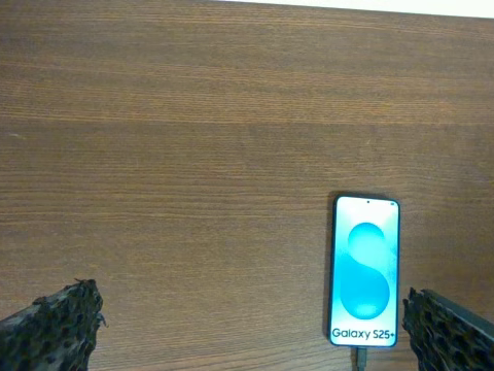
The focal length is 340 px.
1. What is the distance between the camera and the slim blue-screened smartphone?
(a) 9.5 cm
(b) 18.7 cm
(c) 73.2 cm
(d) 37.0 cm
d
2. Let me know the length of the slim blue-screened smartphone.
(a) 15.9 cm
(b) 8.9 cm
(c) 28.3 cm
a
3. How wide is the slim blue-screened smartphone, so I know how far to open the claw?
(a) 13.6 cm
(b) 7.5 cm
b
